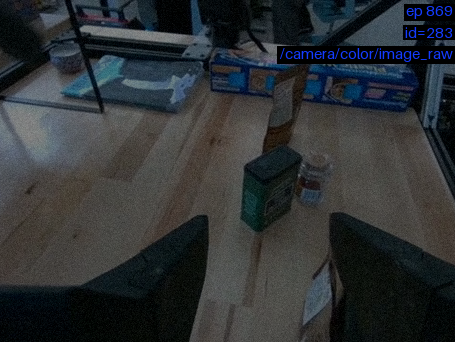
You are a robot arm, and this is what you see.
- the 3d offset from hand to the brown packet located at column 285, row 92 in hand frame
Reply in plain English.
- The move is 1.9 inches to the right, 0.8 inches up and 11.9 inches forward.
